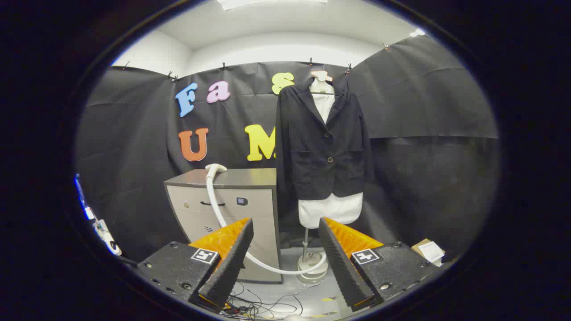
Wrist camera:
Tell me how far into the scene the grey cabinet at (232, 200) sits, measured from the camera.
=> 0.509 metres.
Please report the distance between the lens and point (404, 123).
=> 0.585 metres.
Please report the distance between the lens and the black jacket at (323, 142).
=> 0.618 metres.
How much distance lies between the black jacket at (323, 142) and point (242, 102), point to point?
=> 0.775 metres.
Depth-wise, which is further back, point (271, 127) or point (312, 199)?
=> Point (271, 127).
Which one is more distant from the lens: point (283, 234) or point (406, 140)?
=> Point (283, 234).
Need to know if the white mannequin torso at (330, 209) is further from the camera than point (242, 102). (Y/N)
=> N.
